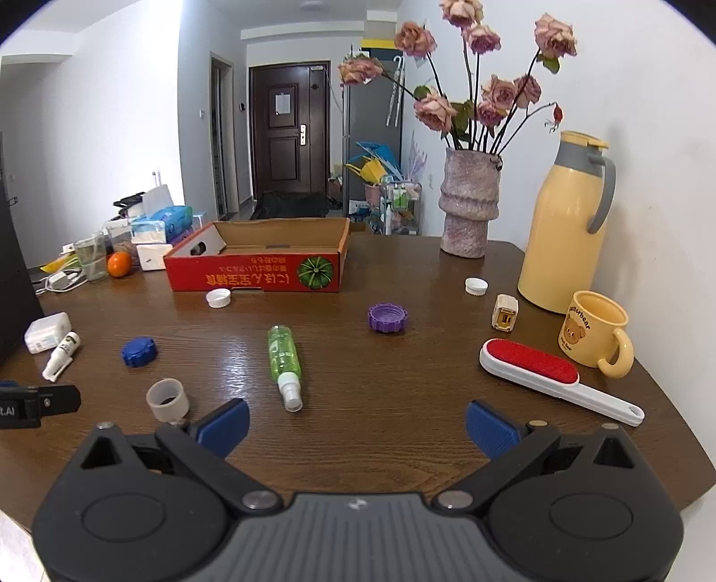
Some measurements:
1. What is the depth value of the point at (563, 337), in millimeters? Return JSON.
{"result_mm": 420}
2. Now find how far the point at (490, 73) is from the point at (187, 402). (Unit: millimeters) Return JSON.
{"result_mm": 1370}
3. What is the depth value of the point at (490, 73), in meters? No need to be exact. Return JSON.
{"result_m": 0.92}
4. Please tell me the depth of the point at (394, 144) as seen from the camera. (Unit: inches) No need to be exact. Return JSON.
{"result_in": 112}
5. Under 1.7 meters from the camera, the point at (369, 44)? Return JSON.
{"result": false}
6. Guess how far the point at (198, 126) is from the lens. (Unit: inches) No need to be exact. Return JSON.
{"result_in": 101}
